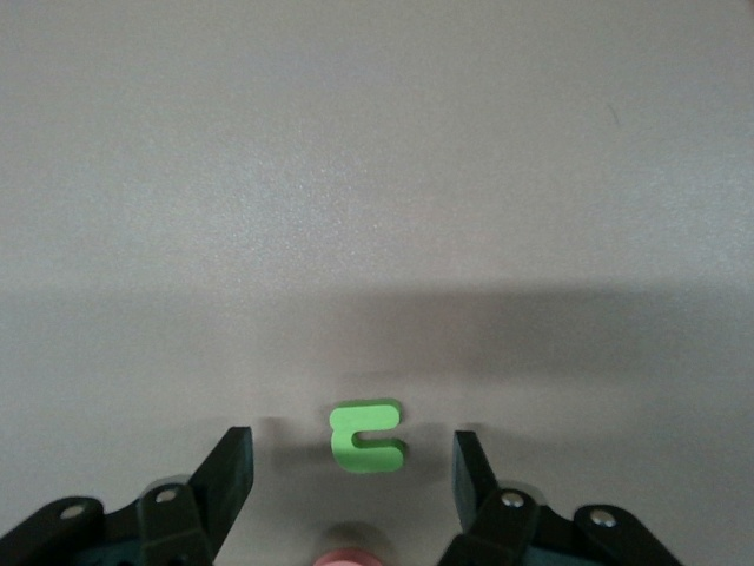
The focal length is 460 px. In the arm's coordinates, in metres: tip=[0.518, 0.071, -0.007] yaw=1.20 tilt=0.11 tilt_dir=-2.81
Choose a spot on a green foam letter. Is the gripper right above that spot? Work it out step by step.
Green foam letter: at (359, 456)
Spot straight below the gripper: (352, 460)
Offset right in the image ≈ 0.004 m
Offset up in the image ≈ 0.005 m
Image right, in the arm's axes = (cos(yaw), sin(yaw)) = (cos(1.20), sin(1.20)) = (0.362, 0.932)
Image up, in the arm's axes = (-sin(yaw), cos(yaw)) = (-0.932, 0.362)
Move = offset right * image right + offset up * image up = 0.004 * (0.362, 0.932) + 0.005 * (-0.932, 0.362) = (-0.003, 0.006) m
Target = tip + move = (0.518, 0.071) + (-0.003, 0.006) = (0.515, 0.077) m
Distance to move = sqrt((-0.003)^2 + 0.006^2) = 0.007 m
Lined up (within 0.02 m)? 0.007 < 0.02, so yes
